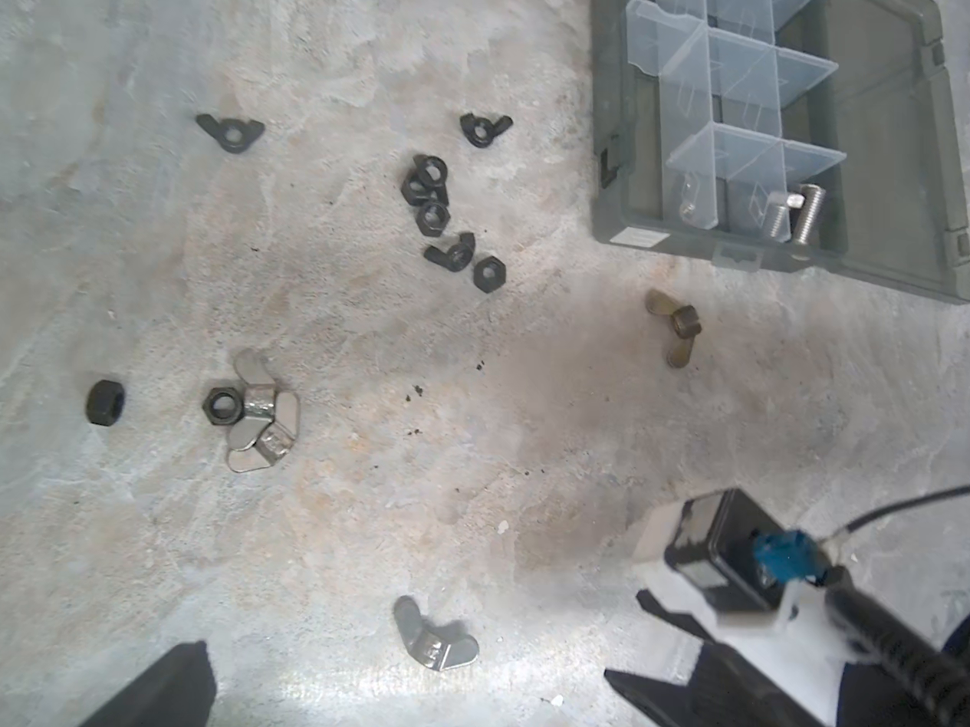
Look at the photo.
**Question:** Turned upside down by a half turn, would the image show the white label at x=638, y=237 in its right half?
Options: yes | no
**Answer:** no

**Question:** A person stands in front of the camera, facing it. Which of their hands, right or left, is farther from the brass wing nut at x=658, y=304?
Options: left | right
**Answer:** right

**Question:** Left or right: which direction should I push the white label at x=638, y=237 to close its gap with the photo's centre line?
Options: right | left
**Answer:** left

